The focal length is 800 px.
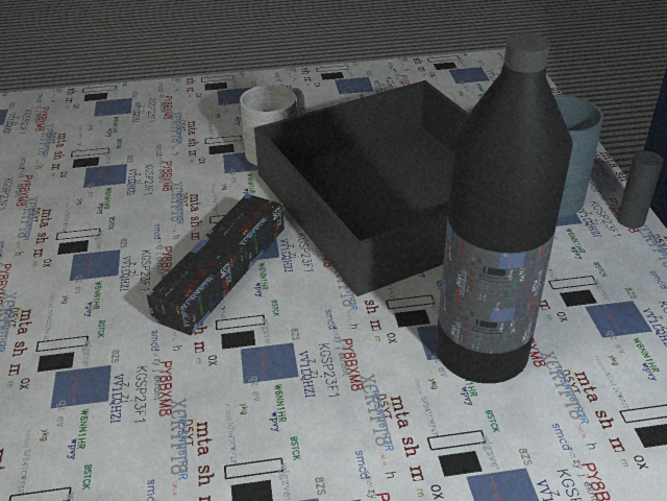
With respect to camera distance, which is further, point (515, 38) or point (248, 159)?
point (248, 159)

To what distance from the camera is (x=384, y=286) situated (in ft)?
2.710

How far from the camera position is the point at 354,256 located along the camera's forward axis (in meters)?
0.786

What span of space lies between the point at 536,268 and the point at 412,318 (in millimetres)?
176

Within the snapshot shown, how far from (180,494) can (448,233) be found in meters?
0.304

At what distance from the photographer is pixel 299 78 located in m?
1.179

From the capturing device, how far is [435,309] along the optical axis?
0.799m

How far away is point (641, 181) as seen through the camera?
854mm

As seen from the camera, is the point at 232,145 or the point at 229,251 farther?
the point at 232,145

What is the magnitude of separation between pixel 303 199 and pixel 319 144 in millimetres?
154

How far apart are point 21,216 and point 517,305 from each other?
588 millimetres

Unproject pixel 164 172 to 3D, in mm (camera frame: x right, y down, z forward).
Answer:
(-212, -97, 994)

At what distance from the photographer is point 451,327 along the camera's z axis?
0.704 m

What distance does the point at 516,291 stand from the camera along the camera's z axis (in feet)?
2.142

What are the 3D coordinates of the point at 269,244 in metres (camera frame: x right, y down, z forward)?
(-0.071, -0.006, 0.878)

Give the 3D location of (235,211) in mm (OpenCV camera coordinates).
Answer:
(-108, -43, 869)

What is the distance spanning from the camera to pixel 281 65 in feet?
8.293

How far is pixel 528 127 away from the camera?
1.867ft

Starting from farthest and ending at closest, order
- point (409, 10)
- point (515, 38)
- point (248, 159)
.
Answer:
point (409, 10)
point (248, 159)
point (515, 38)

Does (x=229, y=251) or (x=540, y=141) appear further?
(x=229, y=251)

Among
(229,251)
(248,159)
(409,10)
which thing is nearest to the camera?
(229,251)

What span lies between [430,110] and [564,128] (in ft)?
1.484

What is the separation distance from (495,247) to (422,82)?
0.453 m
